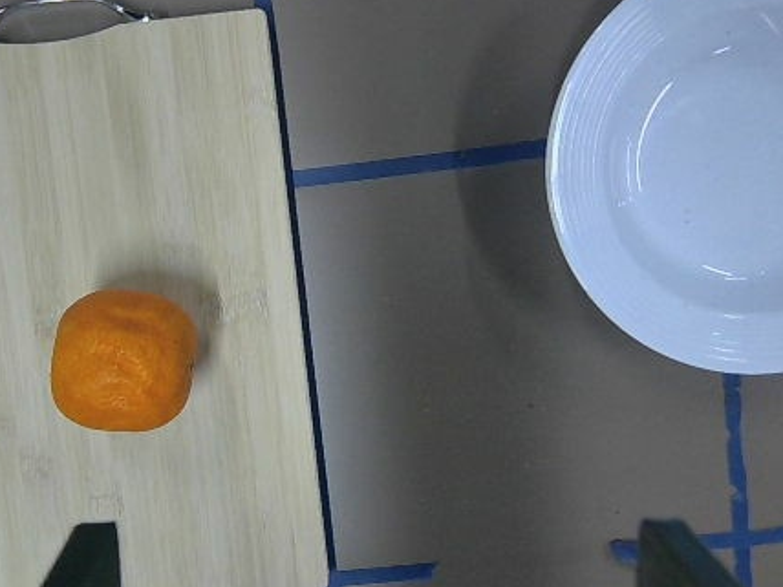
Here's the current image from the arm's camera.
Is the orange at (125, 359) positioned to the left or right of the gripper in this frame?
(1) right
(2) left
2
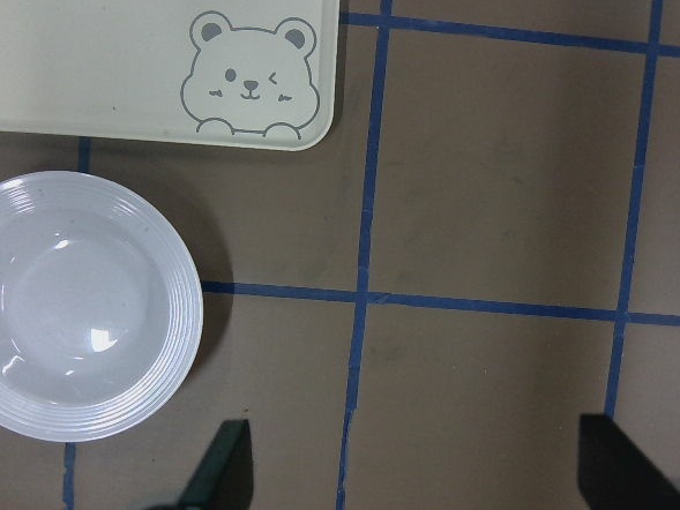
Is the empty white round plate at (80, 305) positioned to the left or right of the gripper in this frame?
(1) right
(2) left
2
